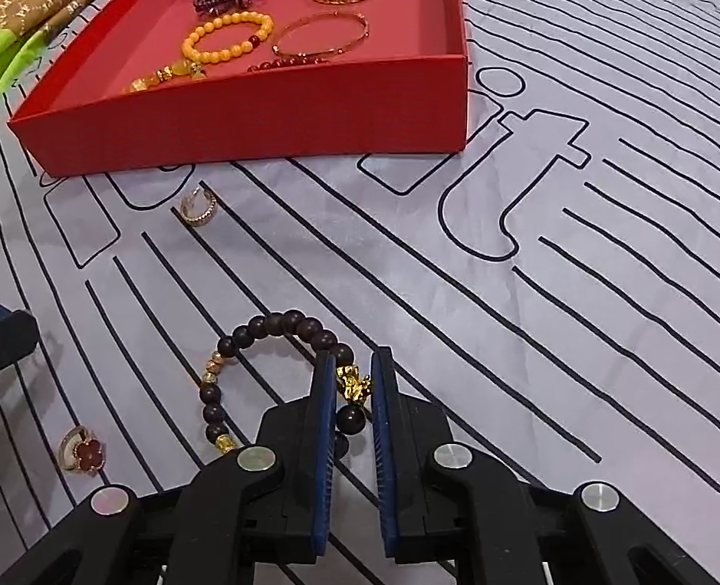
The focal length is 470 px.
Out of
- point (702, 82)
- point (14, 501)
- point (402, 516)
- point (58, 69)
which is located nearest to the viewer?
point (402, 516)

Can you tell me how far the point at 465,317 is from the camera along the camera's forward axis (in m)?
0.16

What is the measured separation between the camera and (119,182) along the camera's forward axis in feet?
0.73

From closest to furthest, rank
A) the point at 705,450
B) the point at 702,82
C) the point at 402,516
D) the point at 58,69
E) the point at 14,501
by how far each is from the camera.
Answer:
the point at 402,516 < the point at 705,450 < the point at 14,501 < the point at 702,82 < the point at 58,69

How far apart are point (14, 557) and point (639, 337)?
10.13 inches

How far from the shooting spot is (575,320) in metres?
0.15

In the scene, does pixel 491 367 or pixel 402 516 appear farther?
pixel 491 367

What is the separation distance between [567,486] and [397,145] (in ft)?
0.48

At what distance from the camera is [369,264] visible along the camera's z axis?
17.8cm

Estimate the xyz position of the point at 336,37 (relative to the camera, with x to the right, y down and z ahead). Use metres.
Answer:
(-0.014, -0.153, 0.257)

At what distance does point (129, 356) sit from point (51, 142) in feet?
0.43

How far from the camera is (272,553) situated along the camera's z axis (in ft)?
0.21

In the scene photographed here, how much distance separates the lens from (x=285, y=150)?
20.3 centimetres

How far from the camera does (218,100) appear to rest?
0.18m

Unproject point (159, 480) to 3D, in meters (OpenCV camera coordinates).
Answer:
(-0.070, 0.068, 0.149)

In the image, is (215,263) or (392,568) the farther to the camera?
(215,263)

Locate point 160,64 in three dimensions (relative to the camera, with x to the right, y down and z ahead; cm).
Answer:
(-13.7, -15.3, 27.6)

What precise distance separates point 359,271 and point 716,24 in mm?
324

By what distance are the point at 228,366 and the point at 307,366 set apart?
1.18 inches

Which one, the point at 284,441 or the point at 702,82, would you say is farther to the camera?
the point at 702,82

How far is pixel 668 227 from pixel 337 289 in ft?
0.45

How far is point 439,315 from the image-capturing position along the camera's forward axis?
0.540 ft

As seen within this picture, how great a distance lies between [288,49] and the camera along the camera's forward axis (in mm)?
257
